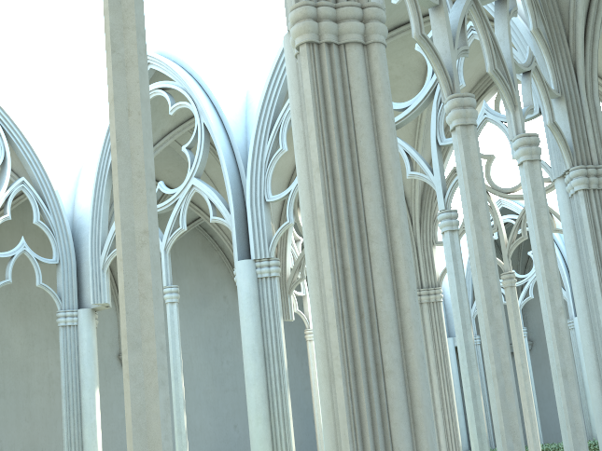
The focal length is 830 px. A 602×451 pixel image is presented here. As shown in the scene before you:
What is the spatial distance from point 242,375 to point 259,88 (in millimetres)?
11222

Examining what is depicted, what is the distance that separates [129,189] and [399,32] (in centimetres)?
978

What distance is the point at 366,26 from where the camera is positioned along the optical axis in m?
4.82

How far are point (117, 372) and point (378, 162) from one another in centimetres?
1566

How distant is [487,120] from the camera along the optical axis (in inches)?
370

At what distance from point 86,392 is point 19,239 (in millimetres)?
6124

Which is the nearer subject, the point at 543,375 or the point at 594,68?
the point at 594,68

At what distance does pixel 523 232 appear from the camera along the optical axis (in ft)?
45.6

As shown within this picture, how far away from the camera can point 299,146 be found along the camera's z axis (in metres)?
4.93

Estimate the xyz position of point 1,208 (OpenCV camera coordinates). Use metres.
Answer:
(-6.01, -0.34, 16.80)

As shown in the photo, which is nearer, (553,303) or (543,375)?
(553,303)

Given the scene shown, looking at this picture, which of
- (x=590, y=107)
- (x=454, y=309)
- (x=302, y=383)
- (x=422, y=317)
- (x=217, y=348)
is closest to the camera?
(x=590, y=107)

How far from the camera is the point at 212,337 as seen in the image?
2189 cm

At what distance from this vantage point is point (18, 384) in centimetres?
1702

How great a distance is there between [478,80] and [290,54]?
10232 millimetres

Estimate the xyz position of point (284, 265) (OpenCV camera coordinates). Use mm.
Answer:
(-342, 814, 16930)

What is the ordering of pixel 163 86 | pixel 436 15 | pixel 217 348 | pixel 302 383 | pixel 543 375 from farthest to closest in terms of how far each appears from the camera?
pixel 543 375, pixel 302 383, pixel 217 348, pixel 163 86, pixel 436 15

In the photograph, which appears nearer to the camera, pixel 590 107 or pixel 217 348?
pixel 590 107

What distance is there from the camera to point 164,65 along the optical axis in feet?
41.9

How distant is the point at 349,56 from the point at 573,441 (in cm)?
382

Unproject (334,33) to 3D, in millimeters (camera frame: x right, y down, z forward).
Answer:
(193, -1097, 4778)

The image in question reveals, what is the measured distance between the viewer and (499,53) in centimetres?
737

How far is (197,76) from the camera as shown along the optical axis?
12.6 metres
